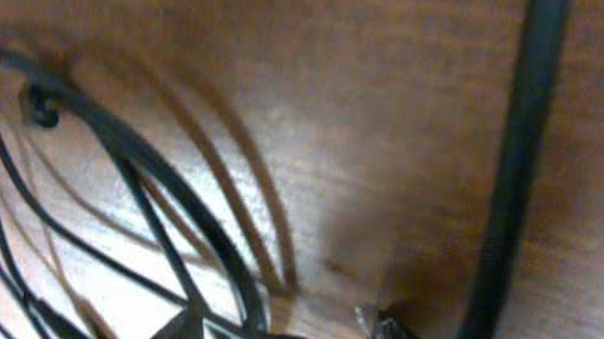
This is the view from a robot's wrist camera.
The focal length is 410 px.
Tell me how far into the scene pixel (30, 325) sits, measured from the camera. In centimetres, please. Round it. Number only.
23
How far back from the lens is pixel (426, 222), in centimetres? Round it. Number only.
8
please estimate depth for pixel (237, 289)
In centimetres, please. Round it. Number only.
11
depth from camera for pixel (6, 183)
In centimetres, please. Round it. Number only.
19
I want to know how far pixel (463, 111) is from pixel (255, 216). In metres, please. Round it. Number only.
0.06
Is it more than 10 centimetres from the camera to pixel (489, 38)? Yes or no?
no
